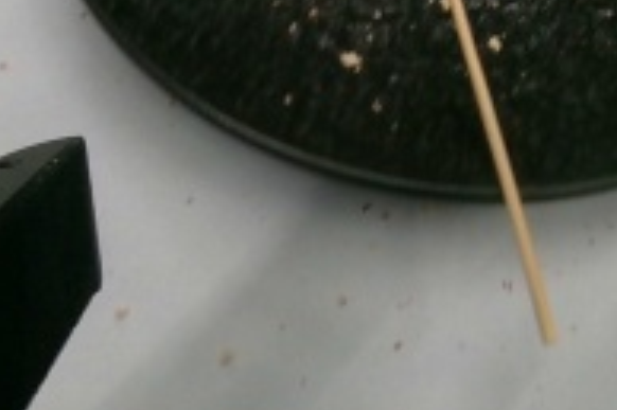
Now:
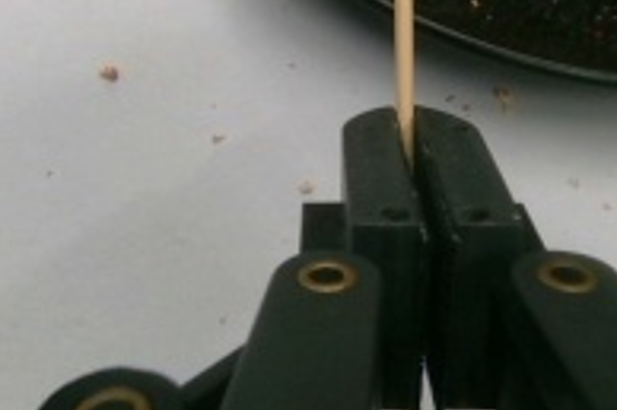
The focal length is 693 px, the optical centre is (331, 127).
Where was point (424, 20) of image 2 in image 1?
[320, 161]
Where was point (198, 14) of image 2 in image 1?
hidden
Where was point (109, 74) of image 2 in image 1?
out of view
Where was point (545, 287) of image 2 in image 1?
on the gripper
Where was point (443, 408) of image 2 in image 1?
out of view
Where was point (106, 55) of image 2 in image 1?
out of view
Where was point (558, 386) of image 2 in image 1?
on the gripper
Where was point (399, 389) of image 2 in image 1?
on the gripper
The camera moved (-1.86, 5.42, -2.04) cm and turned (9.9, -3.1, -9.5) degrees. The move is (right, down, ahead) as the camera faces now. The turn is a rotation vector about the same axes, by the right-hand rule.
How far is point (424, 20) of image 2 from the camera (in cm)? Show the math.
In image 1: (320, 161)
Lens distortion: small
Without the rotation = (320, 161) rotated by (-9.9, 3.1, 9.5) degrees = (342, 284)
Parallax in y = 284 - 20 = 264 px
Pixels from centre = 284 - 127 = 157 px
Depth = (focal length * move down - pixels from centre * move ahead) / parallax = (693 * 5.42 - 157 * (-2.04)) / 264 = (3756.06 - (-320.28)) / 264 = 4076.34 / 264 = 15.4 cm
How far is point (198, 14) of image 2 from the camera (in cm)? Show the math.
In image 1: hidden, so can't triangulate
Estimated depth: about 18.1 cm
